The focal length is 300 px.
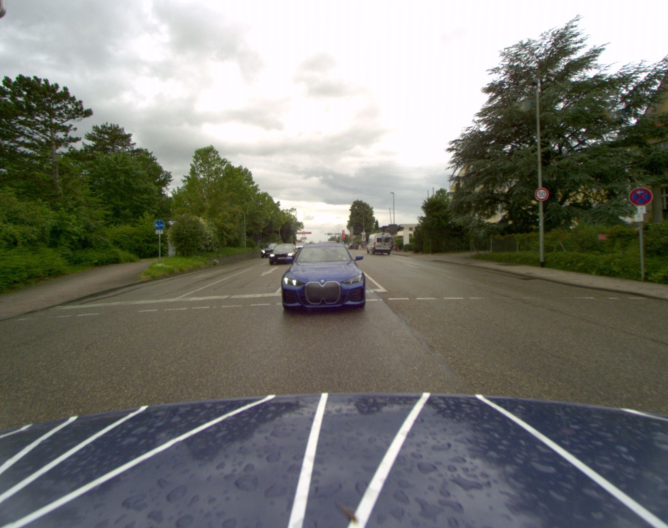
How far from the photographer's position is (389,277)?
1279 cm

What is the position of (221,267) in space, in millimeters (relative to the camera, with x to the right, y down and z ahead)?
(-8355, 194, 22000)

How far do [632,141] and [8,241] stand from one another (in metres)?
32.4

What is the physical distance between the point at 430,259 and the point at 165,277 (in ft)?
65.7

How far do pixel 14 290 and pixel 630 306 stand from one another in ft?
68.5

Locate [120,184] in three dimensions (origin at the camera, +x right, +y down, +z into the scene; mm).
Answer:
(-29300, -10951, 39615)

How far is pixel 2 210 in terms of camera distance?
12.6 meters

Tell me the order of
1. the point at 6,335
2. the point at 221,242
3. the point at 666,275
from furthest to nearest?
the point at 221,242, the point at 666,275, the point at 6,335

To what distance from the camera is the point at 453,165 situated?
2297 centimetres

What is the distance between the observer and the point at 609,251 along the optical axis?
443 inches

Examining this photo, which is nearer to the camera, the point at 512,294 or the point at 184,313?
the point at 184,313

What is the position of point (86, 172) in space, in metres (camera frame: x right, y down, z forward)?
(-33.53, -12.39, 38.85)

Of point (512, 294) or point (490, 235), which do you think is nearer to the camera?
point (512, 294)

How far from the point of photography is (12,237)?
1192cm

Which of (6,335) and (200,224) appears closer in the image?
(6,335)

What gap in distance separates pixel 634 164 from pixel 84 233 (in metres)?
36.5

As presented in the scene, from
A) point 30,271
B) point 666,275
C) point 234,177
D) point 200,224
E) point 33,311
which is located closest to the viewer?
point 33,311

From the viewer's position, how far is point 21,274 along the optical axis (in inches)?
483

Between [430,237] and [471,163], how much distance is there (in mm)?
9127

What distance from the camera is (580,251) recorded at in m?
13.3

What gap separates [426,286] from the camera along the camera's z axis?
10506 millimetres

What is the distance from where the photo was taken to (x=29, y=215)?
13.3 m

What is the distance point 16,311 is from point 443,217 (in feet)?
98.5
